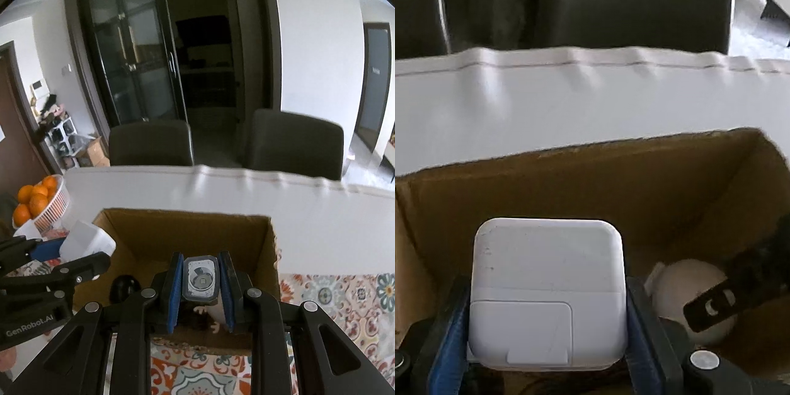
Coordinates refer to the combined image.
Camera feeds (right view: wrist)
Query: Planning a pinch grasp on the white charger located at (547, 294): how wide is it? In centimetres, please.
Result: 4.3 cm
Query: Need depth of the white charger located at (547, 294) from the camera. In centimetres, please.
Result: 10.3 cm
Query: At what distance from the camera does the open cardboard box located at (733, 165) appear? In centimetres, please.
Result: 25.2 cm
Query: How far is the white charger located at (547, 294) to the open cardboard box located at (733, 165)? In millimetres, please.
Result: 205 mm
